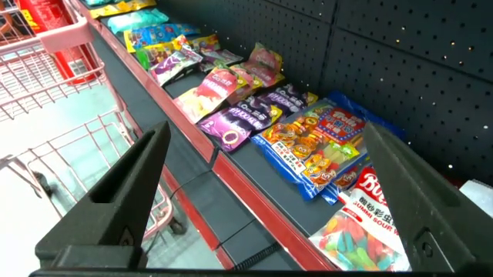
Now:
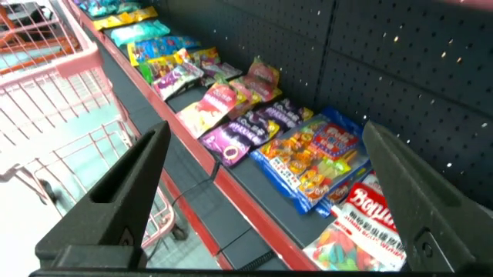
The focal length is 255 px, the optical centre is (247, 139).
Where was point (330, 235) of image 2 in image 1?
[338, 222]
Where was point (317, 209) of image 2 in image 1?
[324, 196]
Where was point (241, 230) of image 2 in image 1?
[242, 223]
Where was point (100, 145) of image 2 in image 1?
[97, 137]
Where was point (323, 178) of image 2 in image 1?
[330, 163]
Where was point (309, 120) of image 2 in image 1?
[313, 104]
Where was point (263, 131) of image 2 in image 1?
[264, 116]
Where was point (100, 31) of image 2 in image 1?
[97, 20]
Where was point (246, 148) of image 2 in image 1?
[247, 132]
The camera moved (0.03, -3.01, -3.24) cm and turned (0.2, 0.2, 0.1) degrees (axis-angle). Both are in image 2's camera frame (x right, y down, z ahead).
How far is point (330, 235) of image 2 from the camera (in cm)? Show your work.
Match in image 1: (338, 222)
Lens distortion: small
Without the rotation = (338, 222) rotated by (-0.2, -0.2, -0.1) degrees = (337, 223)
Disparity in y = 223 - 235 = -12 px
Pixels from centre = 223 - 139 = 84 px
Depth = (focal length * move down - pixels from centre * move ahead) / disparity = (255 * (-3.01) - 84 * (-3.24)) / (-12) = (-767.55 - (-272.16)) / (-12) = -495.39 / (-12) = 41.3 cm
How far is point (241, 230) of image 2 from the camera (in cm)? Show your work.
Match in image 1: (242, 223)
Lens distortion: small
Without the rotation = (242, 223) rotated by (-0.2, -0.2, -0.1) degrees = (241, 224)
Disparity in y = 224 - 230 = -6 px, too small to triangulate
Depth by eye ≈ 86.1 cm
